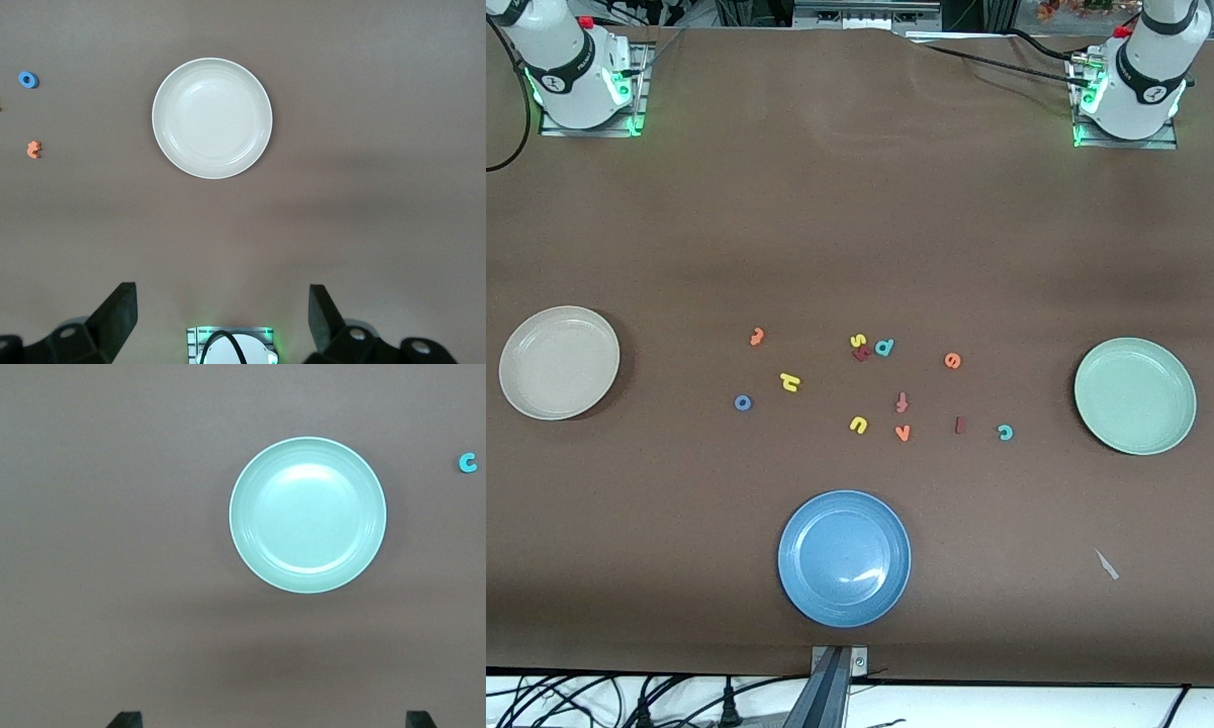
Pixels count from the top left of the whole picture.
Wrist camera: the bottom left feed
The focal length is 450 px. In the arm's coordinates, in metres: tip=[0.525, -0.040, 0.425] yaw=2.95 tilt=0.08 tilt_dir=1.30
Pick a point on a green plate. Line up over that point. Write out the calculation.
Green plate: at (307, 514)
Going straight down, the gripper lands at: (298, 545)
Error right in the image ~ 0.014 m
Error up in the image ~ 0.040 m
Image right, in the arm's axes = (cos(yaw), sin(yaw)) = (cos(2.95), sin(2.95)) = (-0.982, 0.190)
Image up, in the arm's axes = (-sin(yaw), cos(yaw)) = (-0.190, -0.982)
Move = error right * image right + error up * image up = 0.014 * (-0.982, 0.190) + 0.040 * (-0.190, -0.982) = (-0.021, -0.037) m
Target = tip + move = (0.525, -0.040) + (-0.021, -0.037) = (0.504, -0.077) m
Distance to move = sqrt((-0.021)**2 + (-0.037)**2) = 0.043 m
Lined up before the move (within 0.02 m)? 0.043 >= 0.02, so no
